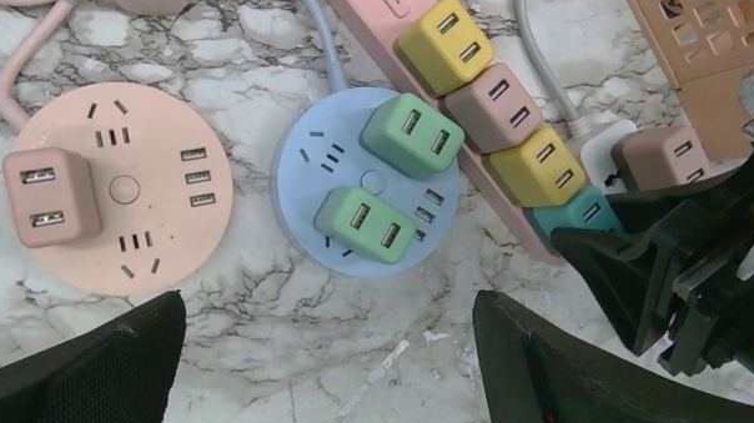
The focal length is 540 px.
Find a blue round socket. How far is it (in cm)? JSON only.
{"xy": [322, 162], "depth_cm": 29.7}
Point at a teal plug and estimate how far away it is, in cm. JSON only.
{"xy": [411, 135], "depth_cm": 26.3}
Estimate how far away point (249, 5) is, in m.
0.311
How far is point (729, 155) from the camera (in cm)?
39.1
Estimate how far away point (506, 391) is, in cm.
12.1
